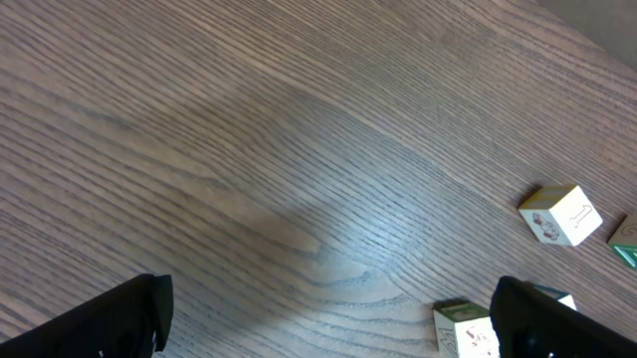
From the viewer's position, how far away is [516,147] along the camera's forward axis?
9.69 inches

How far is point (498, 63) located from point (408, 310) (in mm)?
200

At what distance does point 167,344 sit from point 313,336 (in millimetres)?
91

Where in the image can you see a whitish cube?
(560, 215)

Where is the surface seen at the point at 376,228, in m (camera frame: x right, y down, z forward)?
(0.039, 0.034, 0.225)

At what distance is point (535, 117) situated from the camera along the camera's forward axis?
9.88 inches

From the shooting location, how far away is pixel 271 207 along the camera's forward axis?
21.6 cm

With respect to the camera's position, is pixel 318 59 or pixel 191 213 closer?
pixel 191 213

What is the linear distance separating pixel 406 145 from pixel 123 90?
19.6 cm

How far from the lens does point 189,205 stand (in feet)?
0.686

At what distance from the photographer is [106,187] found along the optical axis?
8.00 inches

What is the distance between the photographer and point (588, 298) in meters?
0.243

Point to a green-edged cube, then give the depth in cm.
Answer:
[466, 328], 19.6 cm

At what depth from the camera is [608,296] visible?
24.5cm

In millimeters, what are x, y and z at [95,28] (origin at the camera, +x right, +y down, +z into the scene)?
(-150, -101, 212)

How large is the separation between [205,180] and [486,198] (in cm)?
20.1

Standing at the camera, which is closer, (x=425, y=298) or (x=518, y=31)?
(x=425, y=298)

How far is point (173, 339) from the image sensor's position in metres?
0.200
